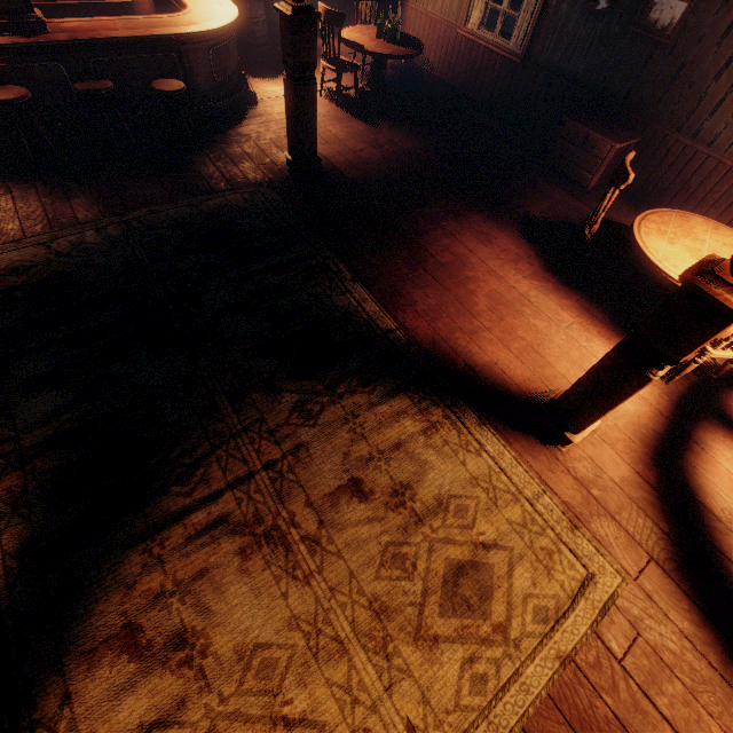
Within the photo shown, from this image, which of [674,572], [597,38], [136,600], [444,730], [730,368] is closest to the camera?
[444,730]

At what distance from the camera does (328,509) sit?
2572mm

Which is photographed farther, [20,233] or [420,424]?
[20,233]

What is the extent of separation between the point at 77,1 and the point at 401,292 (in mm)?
6805

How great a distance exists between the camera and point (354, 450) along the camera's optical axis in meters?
2.83

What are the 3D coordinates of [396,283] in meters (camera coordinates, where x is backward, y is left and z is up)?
(-4.00, -0.33, 0.91)

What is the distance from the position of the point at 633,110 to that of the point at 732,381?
4203 millimetres

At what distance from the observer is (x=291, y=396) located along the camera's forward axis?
9.93 feet

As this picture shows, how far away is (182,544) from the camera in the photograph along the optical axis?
92.6 inches

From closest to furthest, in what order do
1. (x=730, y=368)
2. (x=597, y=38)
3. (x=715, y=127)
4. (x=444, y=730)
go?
(x=444, y=730) → (x=730, y=368) → (x=715, y=127) → (x=597, y=38)

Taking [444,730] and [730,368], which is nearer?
[444,730]

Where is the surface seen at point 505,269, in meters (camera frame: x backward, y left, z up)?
(-4.34, -1.65, 1.14)

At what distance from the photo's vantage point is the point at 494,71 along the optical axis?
21.9ft

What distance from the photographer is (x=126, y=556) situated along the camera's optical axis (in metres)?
2.28

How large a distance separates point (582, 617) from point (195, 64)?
761cm

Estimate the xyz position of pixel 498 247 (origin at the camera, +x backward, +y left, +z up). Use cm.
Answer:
(-456, -165, 148)

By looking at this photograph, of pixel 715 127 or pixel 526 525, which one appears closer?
pixel 526 525

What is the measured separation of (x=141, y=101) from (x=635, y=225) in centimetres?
651

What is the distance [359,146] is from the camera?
5641mm

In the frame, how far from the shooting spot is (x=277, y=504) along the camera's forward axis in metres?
2.55

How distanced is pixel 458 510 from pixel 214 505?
1720 millimetres

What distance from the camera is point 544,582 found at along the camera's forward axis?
247 centimetres

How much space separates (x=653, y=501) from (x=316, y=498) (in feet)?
8.69
